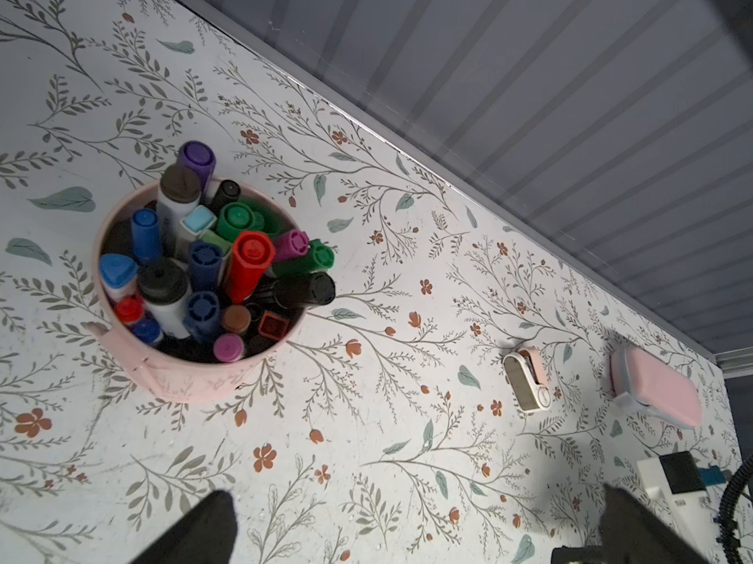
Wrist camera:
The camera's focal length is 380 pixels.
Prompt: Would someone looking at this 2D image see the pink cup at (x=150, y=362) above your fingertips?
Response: yes

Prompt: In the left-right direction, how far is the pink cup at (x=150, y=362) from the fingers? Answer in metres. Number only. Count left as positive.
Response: 0.116

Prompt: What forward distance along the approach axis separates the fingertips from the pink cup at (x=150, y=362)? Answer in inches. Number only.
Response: 2.9

